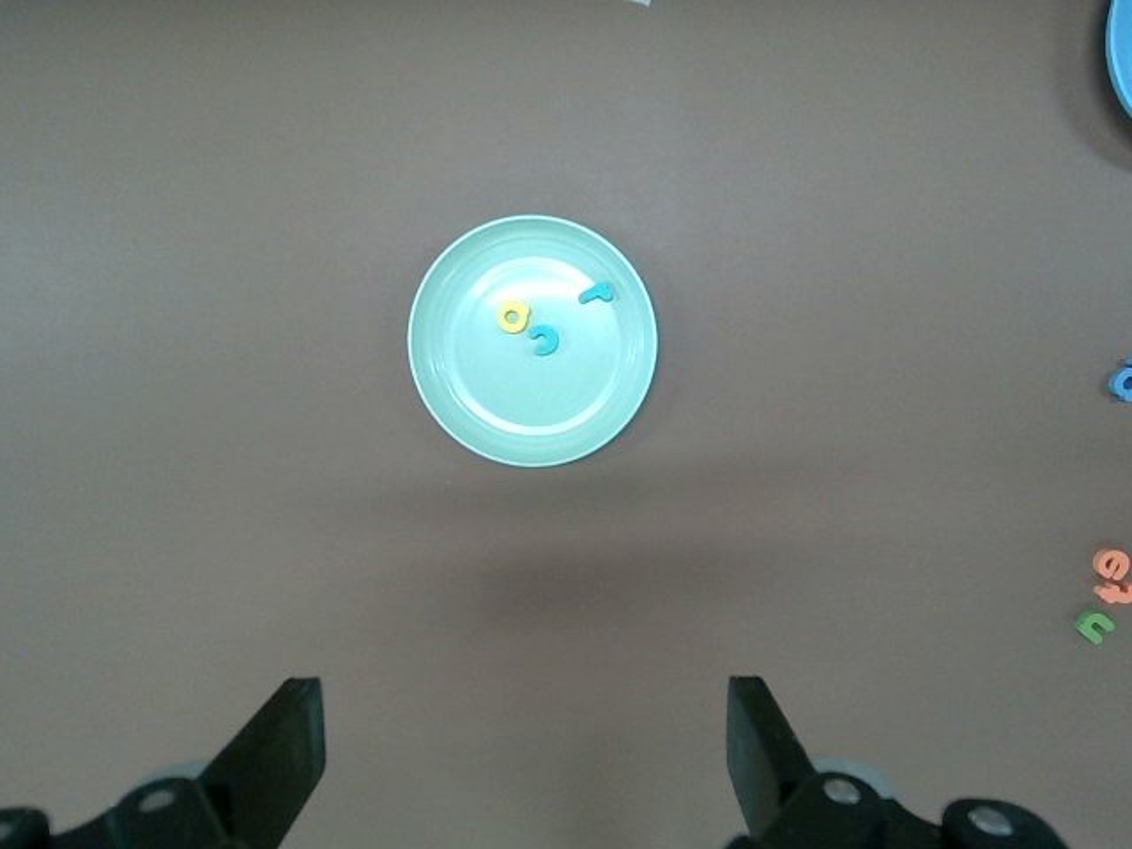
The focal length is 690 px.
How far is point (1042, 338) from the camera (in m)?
0.553
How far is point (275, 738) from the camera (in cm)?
12.5
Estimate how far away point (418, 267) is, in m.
0.563
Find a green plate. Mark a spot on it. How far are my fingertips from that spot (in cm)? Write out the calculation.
Where the fingertips would meet: pixel (528, 691), depth ≈ 16.4 cm
Green plate: pixel (471, 391), depth ≈ 56.9 cm
Forward = object depth - fingertip depth = 56.9 - 16.4 = 40.5 cm
Right of the fingertips ≈ -7.3 cm
Down from the fingertips ≈ -9.6 cm
Straight-line distance = sqrt(forward^2 + right^2 + down^2) = sqrt(40.5^2 + (-7.3)^2 + (-9.6)^2) = 42.3 cm
